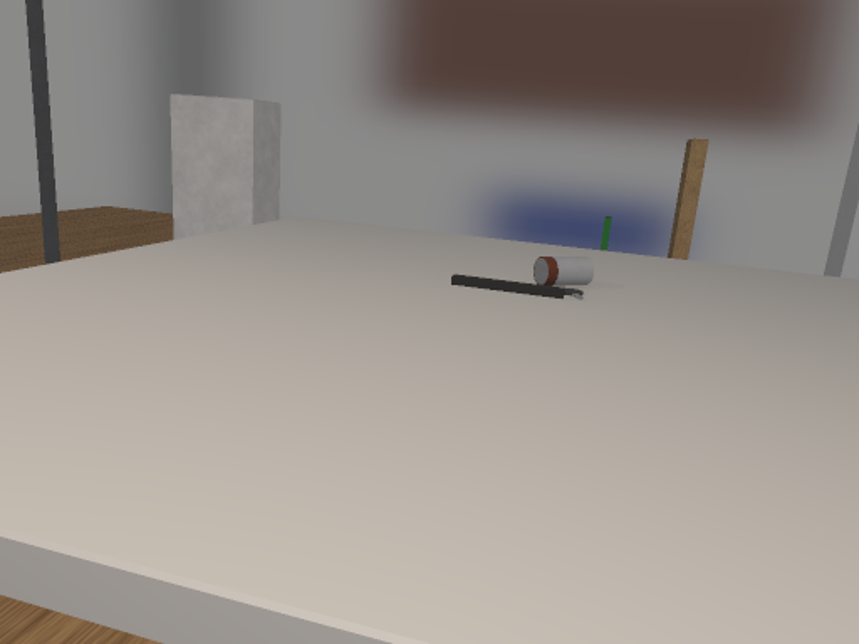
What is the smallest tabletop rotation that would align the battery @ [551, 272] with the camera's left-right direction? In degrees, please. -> 23 deg
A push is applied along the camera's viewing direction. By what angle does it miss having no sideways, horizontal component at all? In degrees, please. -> 75 deg
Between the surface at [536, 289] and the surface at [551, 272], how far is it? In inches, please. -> 1.8 in
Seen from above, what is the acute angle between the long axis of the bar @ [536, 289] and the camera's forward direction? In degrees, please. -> 76 deg
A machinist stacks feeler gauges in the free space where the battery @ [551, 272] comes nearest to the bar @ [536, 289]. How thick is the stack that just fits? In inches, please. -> 1.2 in
